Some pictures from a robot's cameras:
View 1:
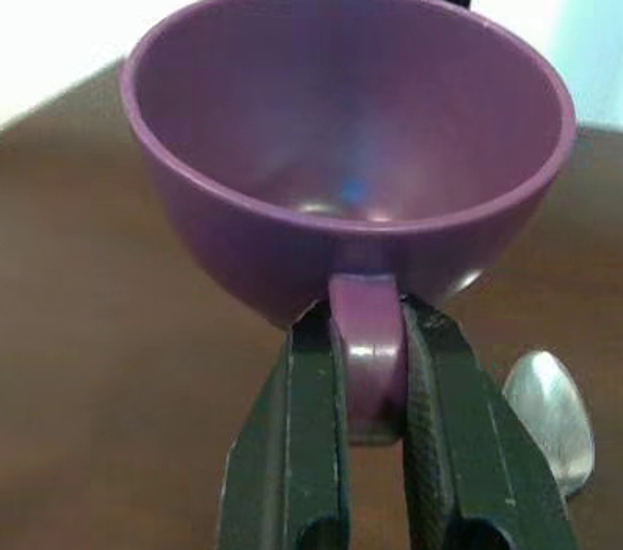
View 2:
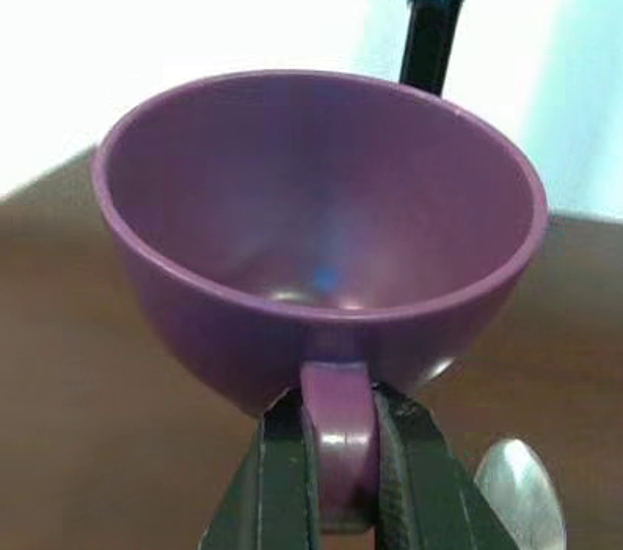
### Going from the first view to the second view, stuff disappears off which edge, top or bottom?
bottom

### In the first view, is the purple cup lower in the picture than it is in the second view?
no

